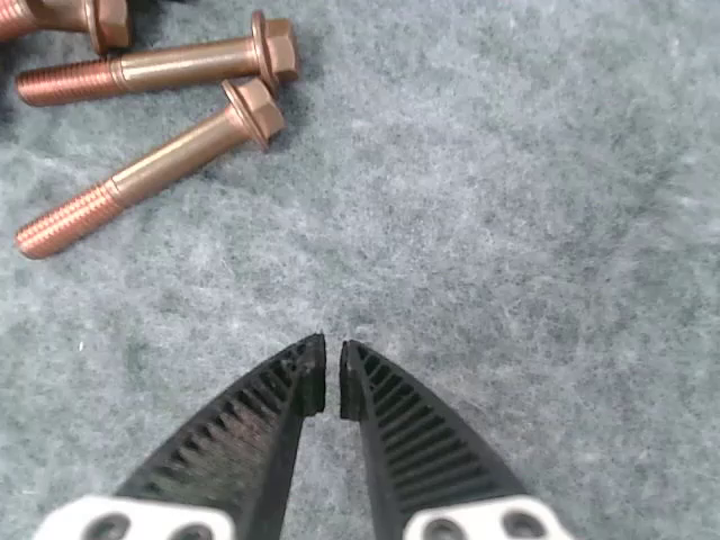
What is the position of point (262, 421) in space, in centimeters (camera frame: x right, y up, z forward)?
(-2.0, -2.8, 9.6)

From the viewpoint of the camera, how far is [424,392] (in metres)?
0.109

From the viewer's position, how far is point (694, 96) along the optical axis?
0.490 feet

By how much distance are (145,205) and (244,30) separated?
0.186 ft

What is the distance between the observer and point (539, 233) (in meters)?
0.143

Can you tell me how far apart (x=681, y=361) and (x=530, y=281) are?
4.7 centimetres

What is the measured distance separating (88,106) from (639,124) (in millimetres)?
156

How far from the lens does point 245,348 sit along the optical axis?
13.5 centimetres

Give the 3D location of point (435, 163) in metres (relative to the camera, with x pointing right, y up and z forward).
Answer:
(0.019, 0.030, 0.144)

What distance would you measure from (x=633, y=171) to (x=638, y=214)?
0.013 meters

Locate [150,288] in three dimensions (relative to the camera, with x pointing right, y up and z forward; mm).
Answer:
(-58, -5, 135)

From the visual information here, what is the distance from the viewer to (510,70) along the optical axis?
0.148 metres

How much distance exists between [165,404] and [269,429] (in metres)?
0.052

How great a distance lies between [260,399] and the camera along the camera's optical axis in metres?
0.104

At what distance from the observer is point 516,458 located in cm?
13.5

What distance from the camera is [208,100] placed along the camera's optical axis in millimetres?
142

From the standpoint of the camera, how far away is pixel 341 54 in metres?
0.145

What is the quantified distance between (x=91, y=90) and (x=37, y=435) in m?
0.090
